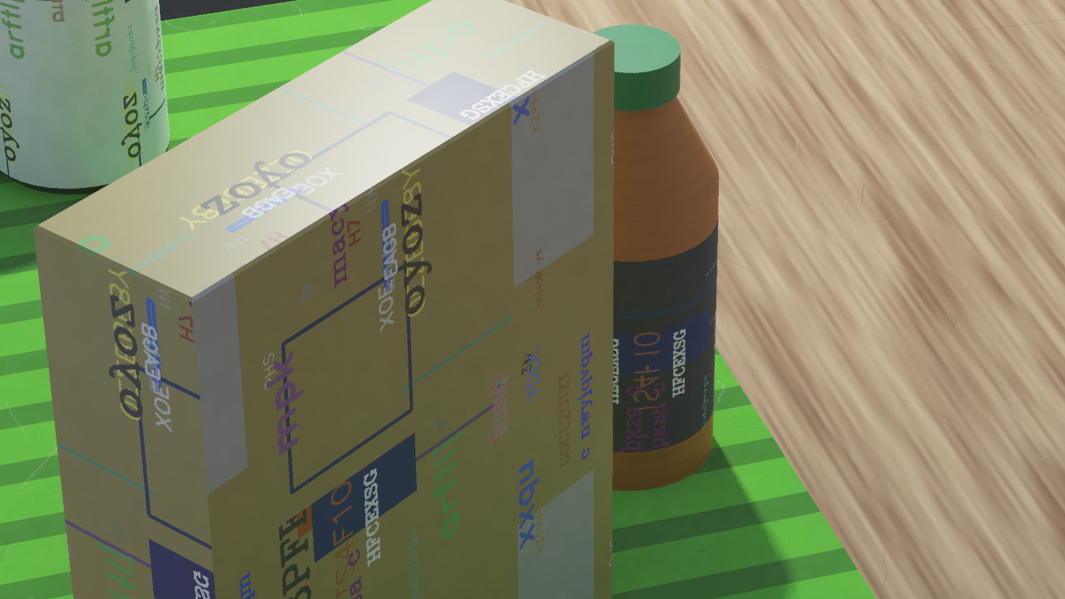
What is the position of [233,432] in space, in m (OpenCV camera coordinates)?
(-0.073, 0.032, 0.810)

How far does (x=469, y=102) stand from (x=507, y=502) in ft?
0.41

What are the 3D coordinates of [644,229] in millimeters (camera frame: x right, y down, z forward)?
(34, -21, 993)

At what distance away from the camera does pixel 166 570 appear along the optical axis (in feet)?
2.74

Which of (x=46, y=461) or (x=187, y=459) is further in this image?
(x=46, y=461)

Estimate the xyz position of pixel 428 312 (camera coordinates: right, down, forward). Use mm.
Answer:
(-27, 3, 859)

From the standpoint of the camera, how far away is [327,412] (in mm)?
838

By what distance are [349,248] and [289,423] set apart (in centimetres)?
4.7

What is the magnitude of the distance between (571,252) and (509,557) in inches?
3.62

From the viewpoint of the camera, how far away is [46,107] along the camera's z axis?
1.18m

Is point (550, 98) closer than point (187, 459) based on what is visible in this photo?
No

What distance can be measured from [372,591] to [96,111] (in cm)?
34.8

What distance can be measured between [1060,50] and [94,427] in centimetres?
56.9

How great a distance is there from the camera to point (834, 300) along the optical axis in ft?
3.73

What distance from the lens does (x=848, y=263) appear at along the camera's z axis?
1.16 m

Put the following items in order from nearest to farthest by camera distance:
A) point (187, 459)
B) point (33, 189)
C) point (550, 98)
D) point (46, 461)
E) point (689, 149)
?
1. point (187, 459)
2. point (550, 98)
3. point (689, 149)
4. point (46, 461)
5. point (33, 189)

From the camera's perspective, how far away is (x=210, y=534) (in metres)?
0.82

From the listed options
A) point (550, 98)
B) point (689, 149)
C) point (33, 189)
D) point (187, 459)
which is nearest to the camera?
point (187, 459)

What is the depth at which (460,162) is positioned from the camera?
33.34 inches

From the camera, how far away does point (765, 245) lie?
3.833 ft

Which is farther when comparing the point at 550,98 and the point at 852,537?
the point at 852,537

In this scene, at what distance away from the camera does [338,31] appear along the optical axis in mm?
1302
